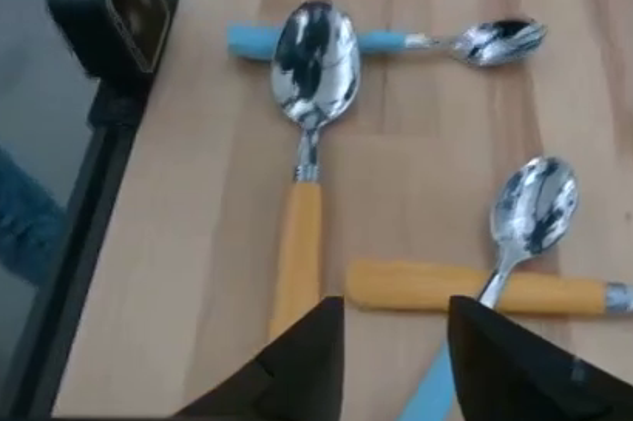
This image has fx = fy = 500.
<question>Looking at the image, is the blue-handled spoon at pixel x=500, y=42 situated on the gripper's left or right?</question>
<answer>right</answer>
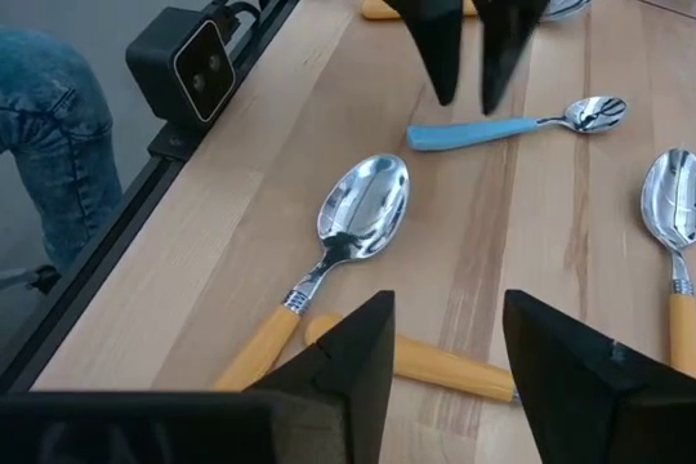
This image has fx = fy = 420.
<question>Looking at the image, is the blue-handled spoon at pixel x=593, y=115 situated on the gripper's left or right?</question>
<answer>right</answer>
